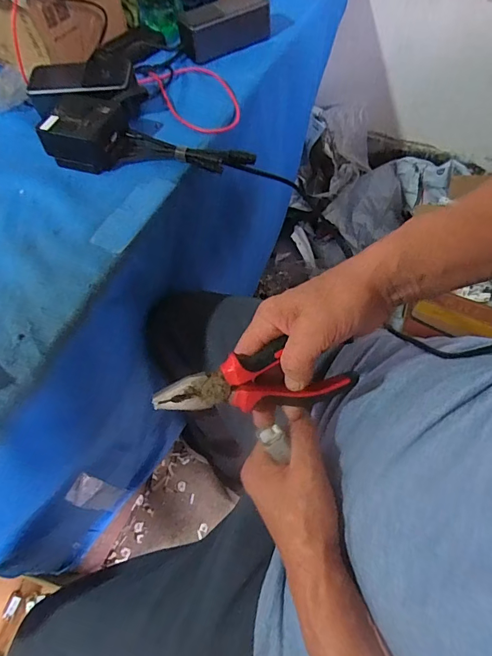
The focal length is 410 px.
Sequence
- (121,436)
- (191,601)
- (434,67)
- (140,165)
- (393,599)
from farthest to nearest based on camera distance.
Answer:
(434,67) > (121,436) > (140,165) > (191,601) > (393,599)

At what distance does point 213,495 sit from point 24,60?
840mm

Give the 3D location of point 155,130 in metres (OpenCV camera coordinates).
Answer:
(-0.115, -0.251, 0.525)

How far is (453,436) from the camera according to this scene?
0.257 m

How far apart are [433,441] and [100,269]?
335 millimetres

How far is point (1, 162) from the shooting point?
0.517 metres

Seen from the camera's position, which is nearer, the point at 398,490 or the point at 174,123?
the point at 398,490

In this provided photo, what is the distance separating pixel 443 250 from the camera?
0.972ft

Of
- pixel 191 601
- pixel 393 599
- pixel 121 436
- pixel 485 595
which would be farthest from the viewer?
pixel 121 436

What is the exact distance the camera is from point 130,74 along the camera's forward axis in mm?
505

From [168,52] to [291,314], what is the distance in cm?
50.4

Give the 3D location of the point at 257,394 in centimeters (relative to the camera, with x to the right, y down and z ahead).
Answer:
(0.9, 5.1, 31.4)

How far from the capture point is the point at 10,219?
46.5cm

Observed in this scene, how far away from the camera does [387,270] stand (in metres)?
0.295

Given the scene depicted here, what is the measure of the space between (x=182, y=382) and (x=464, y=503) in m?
0.193

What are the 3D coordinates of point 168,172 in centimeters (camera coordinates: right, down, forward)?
(-9.0, -18.1, 48.2)

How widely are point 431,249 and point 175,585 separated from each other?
0.355m

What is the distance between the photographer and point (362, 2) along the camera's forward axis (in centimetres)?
79.1

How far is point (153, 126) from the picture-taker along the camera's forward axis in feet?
1.726

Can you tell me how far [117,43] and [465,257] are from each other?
58.9 cm

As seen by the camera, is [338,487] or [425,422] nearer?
[425,422]

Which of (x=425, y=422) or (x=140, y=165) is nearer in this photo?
(x=425, y=422)

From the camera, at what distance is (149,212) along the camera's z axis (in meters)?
0.457
